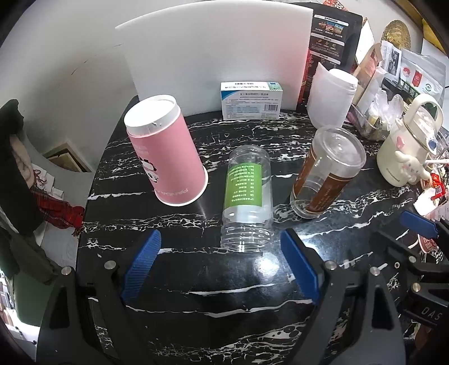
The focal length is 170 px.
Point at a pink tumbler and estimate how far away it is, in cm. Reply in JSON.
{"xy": [156, 128], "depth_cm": 15.1}
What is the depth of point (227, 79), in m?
0.309
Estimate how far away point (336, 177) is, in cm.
13.5
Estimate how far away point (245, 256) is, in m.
0.200
